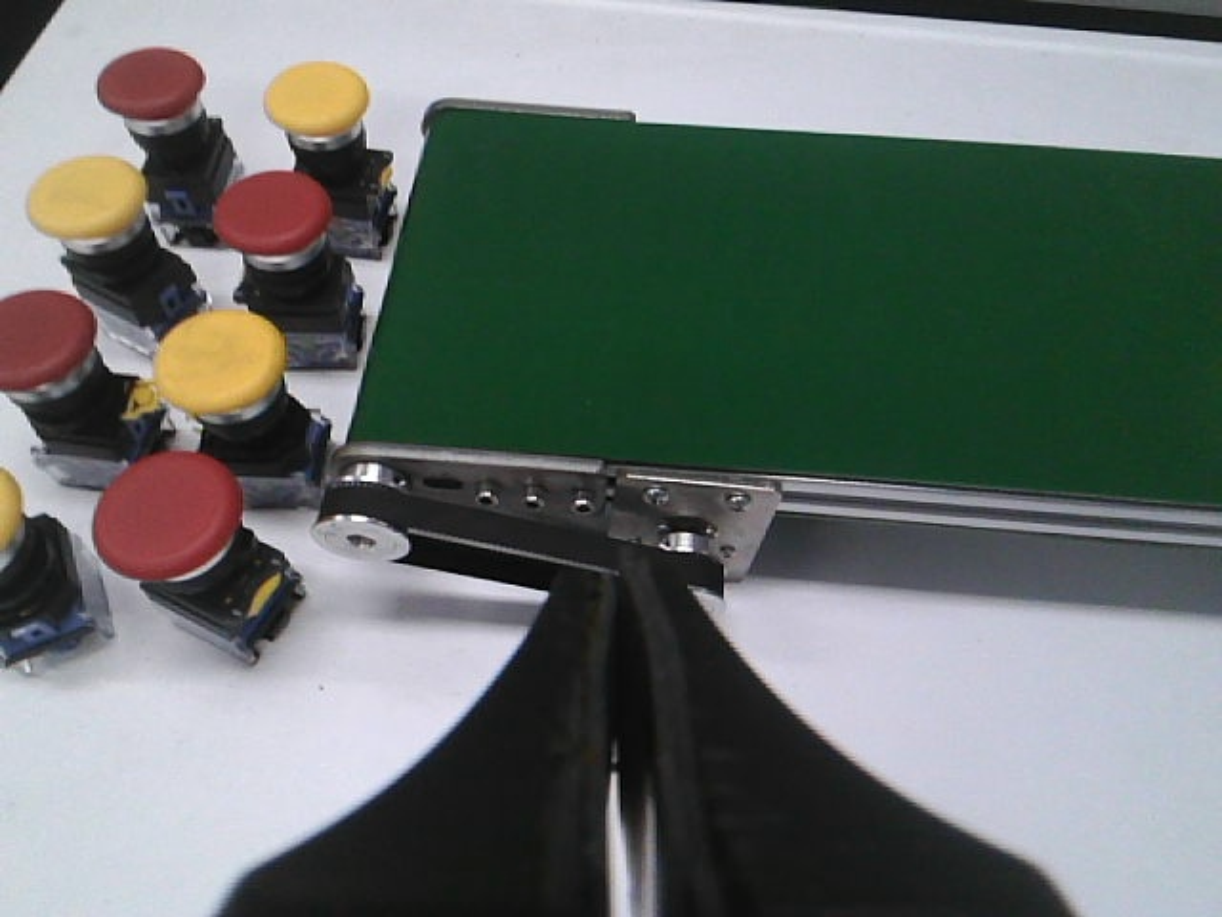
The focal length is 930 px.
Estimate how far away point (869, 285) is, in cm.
31.4
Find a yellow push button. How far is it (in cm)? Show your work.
Pixel: (222, 362)
Edges: (155, 362), (285, 362)
Span in the image = 285 - 155 = 130 px
True span ≈ 3.7 cm
Depth = focal length · true span / span in the image = 930 · 3.7 / 130 = 26.5 cm
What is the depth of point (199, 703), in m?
0.30
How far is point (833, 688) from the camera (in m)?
0.31
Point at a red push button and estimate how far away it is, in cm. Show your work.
Pixel: (277, 211)
Edges: (214, 213), (331, 213)
Span in the image = 331 - 214 = 117 px
True span ≈ 3.8 cm
Depth = focal length · true span / span in the image = 930 · 3.8 / 117 = 30.2 cm
